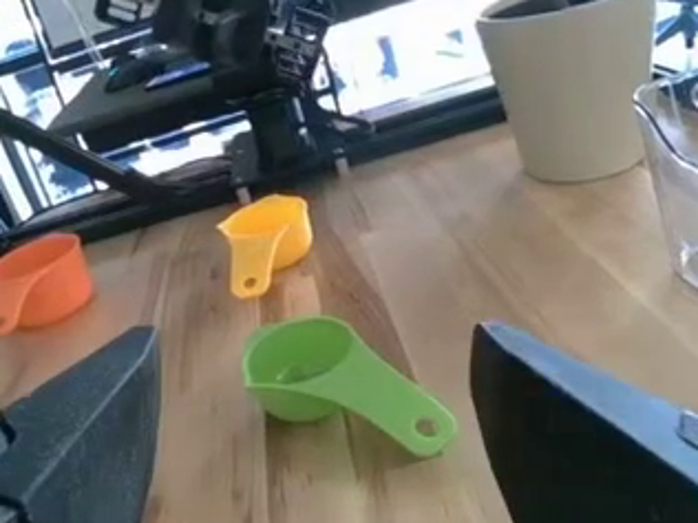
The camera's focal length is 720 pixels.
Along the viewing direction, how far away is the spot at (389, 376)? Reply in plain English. Approximately 0.372 meters.
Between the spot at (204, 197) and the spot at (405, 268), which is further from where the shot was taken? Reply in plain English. That's the spot at (204, 197).
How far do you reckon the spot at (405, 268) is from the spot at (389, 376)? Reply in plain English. Roughly 0.172 meters.
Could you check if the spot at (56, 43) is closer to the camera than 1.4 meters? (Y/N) N
